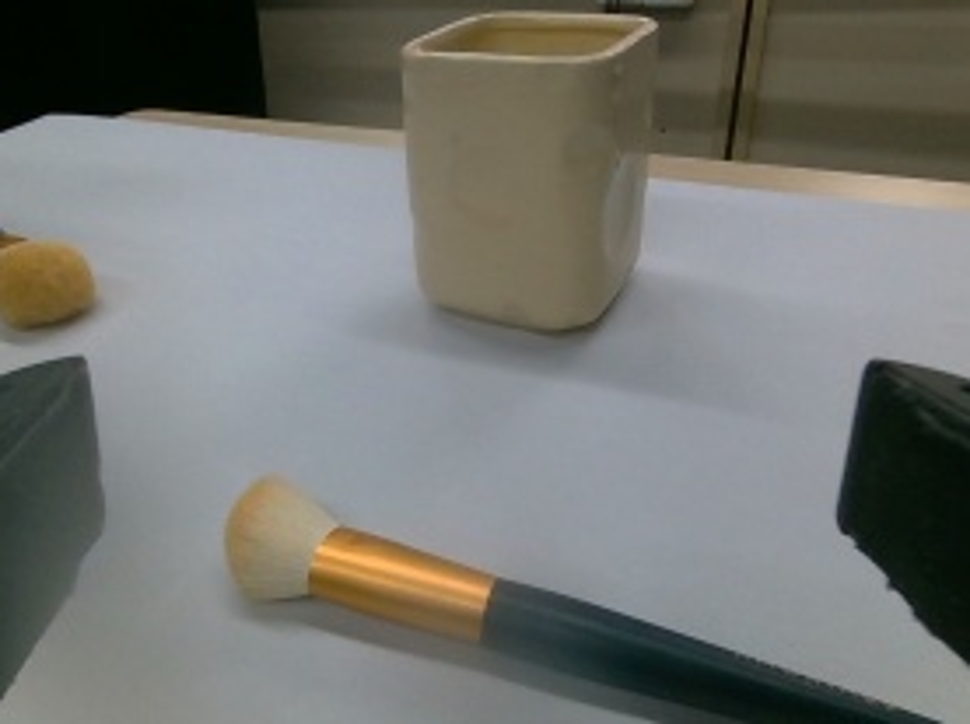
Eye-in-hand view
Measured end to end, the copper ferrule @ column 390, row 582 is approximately 43 mm.
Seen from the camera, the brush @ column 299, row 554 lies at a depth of 197 mm.
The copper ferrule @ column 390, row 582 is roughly 17 mm across.
